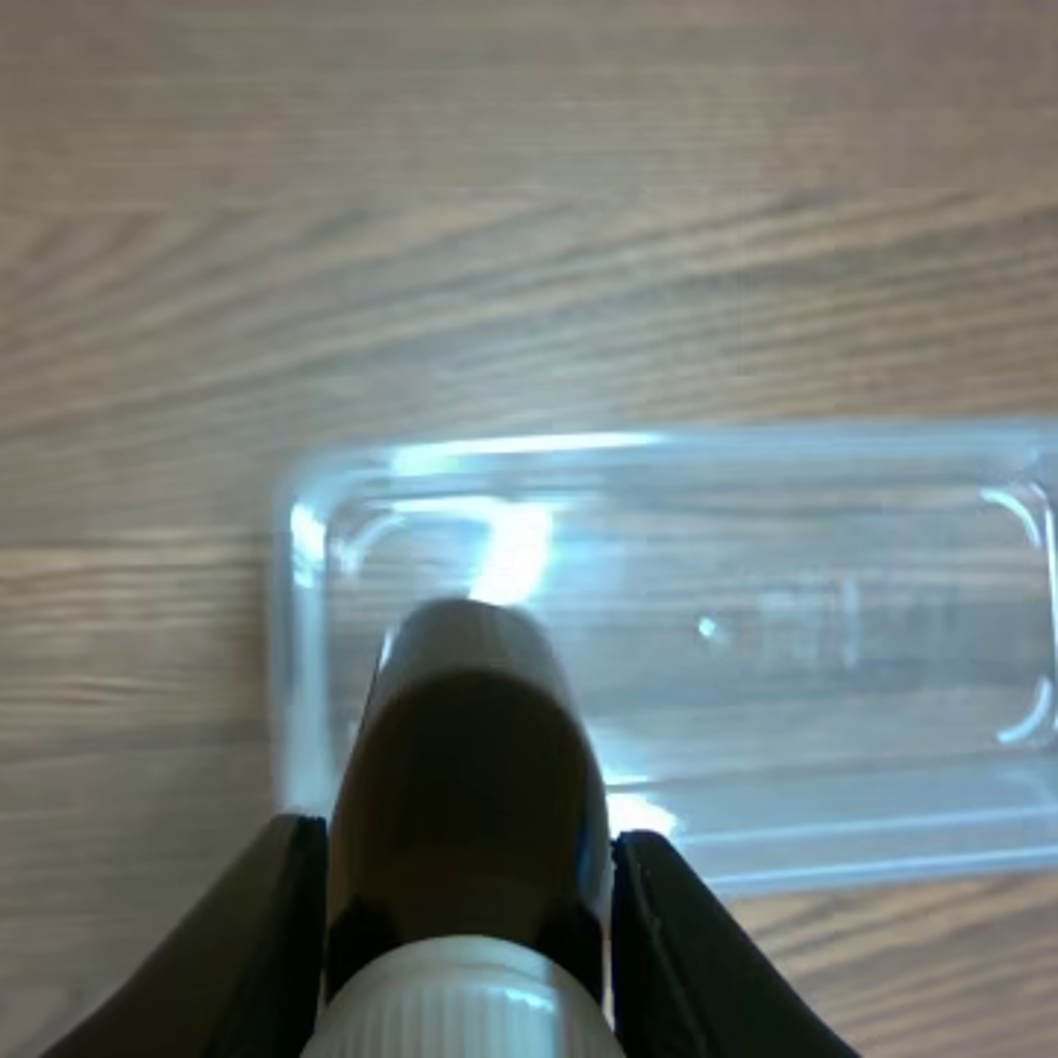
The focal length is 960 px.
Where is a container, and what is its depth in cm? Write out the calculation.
Location: (944, 642)
Edges: (791, 428), (808, 887)
Apparent span = √((808 − 791)² + (887 − 428)²) = 459 px
True span ≈ 18.2 cm
Depth = focal length × true span / apparent span = 960 × 18.2 / 459 = 38.1 cm
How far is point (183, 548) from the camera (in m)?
0.355
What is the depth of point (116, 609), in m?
0.352
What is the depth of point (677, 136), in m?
0.385
